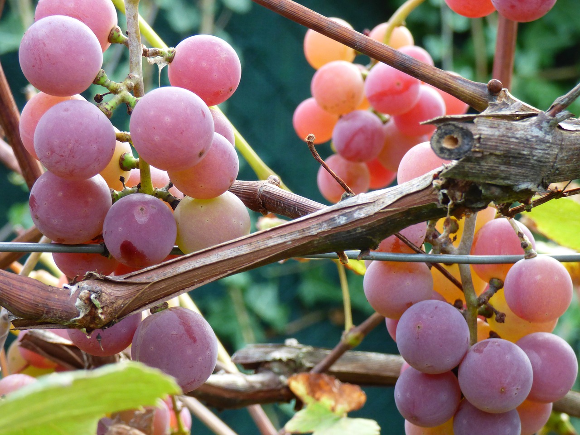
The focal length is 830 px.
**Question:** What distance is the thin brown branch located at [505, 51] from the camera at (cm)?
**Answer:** 24.5 cm

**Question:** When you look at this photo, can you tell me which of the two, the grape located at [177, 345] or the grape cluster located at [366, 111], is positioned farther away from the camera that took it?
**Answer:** the grape cluster

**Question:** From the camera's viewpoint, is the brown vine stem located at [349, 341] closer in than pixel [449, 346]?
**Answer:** no

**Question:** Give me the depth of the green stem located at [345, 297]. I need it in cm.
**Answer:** 27.4 cm

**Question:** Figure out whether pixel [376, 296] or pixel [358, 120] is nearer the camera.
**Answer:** pixel [376, 296]

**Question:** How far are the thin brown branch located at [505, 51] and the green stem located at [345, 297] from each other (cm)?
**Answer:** 9.3 cm

